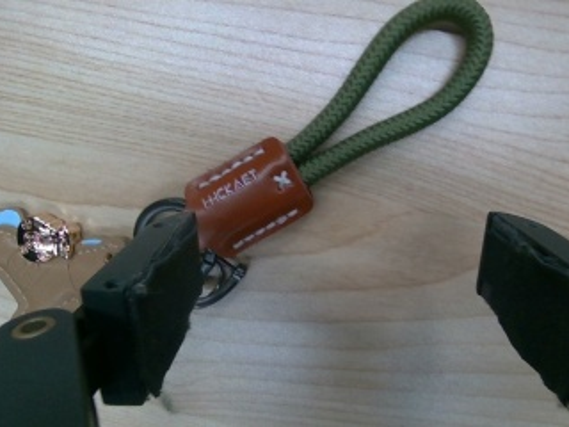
How much distance lies between the keychain at (x=253, y=201) and pixel (x=356, y=116), point to point in cm? Round it. It may not be in the frame, in which case answer "null".
=> 4 centimeters
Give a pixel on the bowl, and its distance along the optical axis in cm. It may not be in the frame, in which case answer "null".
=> null
Give the pixel coordinates of a tan leather charm. It may not be in the frame, in which case answer "null".
=> (x=13, y=258)
Depth of pixel (x=360, y=100) from the viewer in cm? Round it.
=> 11 centimeters
I want to know how far pixel (x=432, y=306) is from the camera. (Unit: cm) Round it.
=> 12 centimeters
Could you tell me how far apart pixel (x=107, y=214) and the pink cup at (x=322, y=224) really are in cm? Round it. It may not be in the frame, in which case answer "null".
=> null
